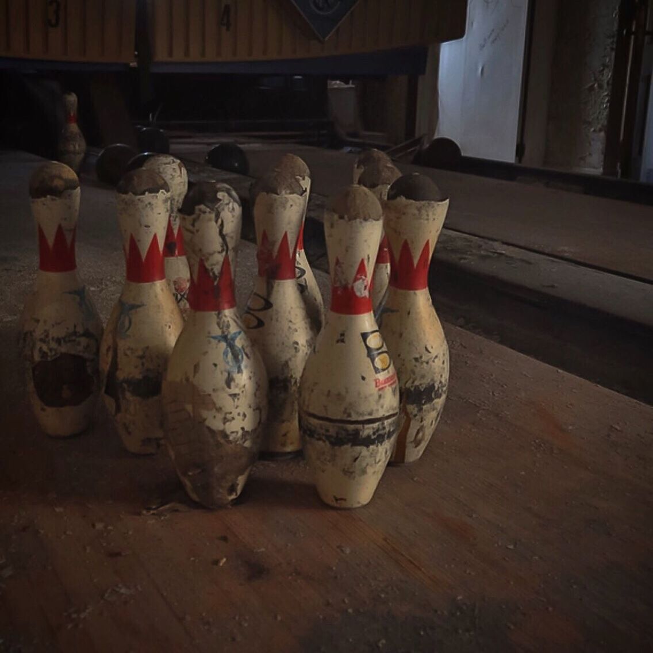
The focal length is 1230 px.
Question: Please, the length of the bowling pin at x=212, y=359?
Answer: It's 39cm long.

Question: How wide should I open the fingers to get around the bowling pin at x=212, y=359?
Answer: It's about 11cm across.

Question: At what distance from the camera does the bowling pin at x=212, y=359 appear?
Answer: The camera is 148cm from the bowling pin at x=212, y=359.

